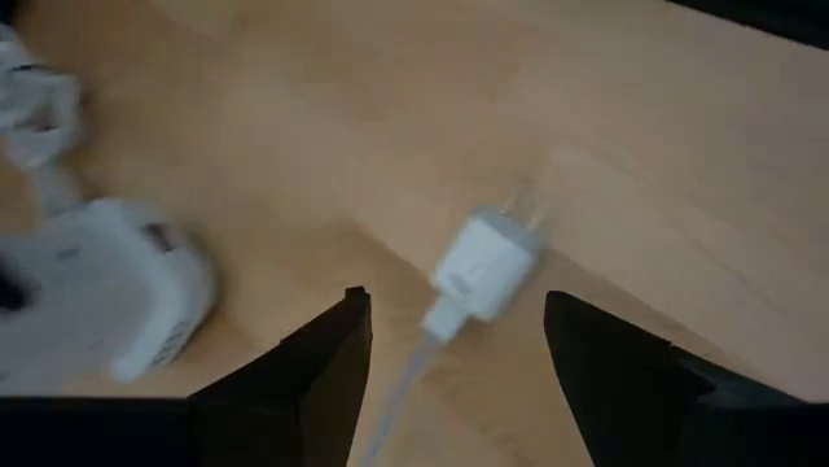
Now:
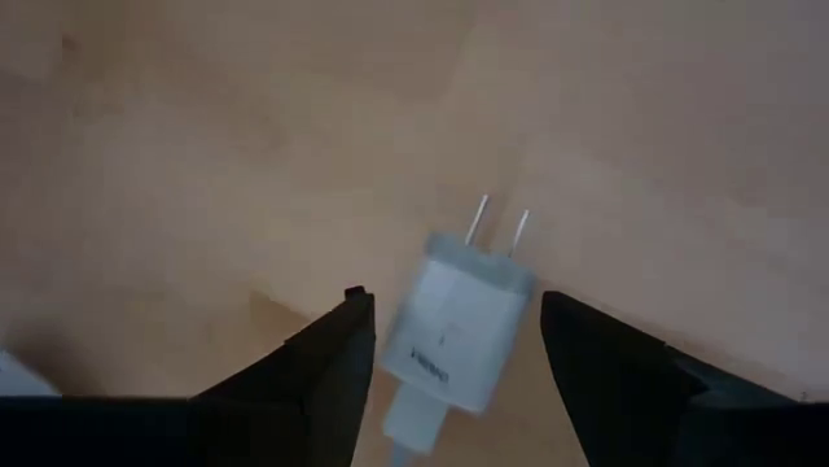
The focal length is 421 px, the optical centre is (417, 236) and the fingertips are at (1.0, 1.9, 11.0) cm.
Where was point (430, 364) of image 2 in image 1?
[461, 284]
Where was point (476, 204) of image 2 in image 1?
[512, 185]
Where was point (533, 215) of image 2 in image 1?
[552, 201]
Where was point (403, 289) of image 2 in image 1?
[450, 232]
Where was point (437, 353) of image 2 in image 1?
[467, 278]
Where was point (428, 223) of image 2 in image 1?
[475, 191]
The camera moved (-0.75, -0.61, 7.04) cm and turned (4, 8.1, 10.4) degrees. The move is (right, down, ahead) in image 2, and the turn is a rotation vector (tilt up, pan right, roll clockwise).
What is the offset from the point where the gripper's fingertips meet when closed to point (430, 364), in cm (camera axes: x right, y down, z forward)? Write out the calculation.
Match in image 1: (461, 284)
Lens distortion: small
Corrected for the turn = (461, 284) rotated by (-4, -8.1, -10.4) degrees = (412, 310)
Disparity in y = 310 - 364 = -54 px
Pixels from centre = 310 - 236 = 74 px
Depth = (focal length * move down - pixels from centre * move ahead) / disparity = (421 * (-0.61) - 74 * 7.04) / (-54) = (-256.81 - 520.96) / (-54) = -777.77 / (-54) = 14.4 cm
Right of the camera = (x - centre x) * depth / focal length = (430 - 417) * 14.4 / 421 = 0.4 cm
Down from the camera = (y - centre y) * depth / focal length = (364 - 236) * 14.4 / 421 = 4.4 cm
From the fingertips = (right, down, depth) - fingertips = (0.4, 4.4, 14.4) - (1.0, 1.9, 11.0) = (-0.6, 2.5, 3.4) cm
Between the fingers? no
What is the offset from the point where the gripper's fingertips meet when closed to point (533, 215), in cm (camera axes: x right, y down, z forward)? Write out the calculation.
Match in image 1: (552, 201)
Lens distortion: small
Corrected for the turn = (552, 201) rotated by (-4, -8.1, -10.4) degrees = (483, 213)
Disparity in x = 483 - 533 = -50 px
Pixels from centre = 483 - 417 = 66 px
Depth = (focal length * move right - pixels from centre * move ahead) / disparity = (421 * (-0.75) - 66 * 7.04) / (-50) = (-315.75 - 464.64) / (-50) = -780.39 / (-50) = 15.6 cm
Right of the camera = (x - centre x) * depth / focal length = (533 - 417) * 15.6 / 421 = 4.3 cm
Down from the camera = (y - centre y) * depth / focal length = (215 - 236) * 15.6 / 421 = -0.8 cm
From the fingertips = (right, down, depth) - fingertips = (4.3, -0.8, 15.6) - (1.0, 1.9, 11.0) = (3.3, -2.7, 4.6) cm
Between the fingers? no
